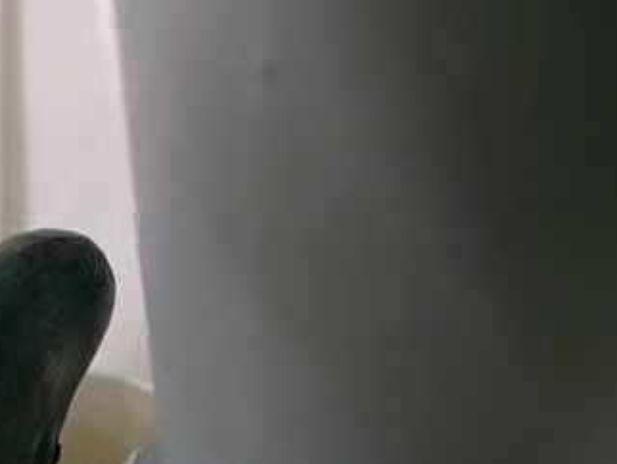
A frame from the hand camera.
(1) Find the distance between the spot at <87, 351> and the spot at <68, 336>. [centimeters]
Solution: 0.8 centimeters
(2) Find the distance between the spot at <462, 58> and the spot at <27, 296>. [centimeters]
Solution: 5.4 centimeters
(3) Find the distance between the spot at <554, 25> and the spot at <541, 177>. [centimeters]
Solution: 0.9 centimeters
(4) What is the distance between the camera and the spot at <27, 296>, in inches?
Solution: 3.1 inches
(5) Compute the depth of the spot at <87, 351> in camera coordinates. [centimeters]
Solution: 8.9 centimeters
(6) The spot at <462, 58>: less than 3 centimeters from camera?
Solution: no
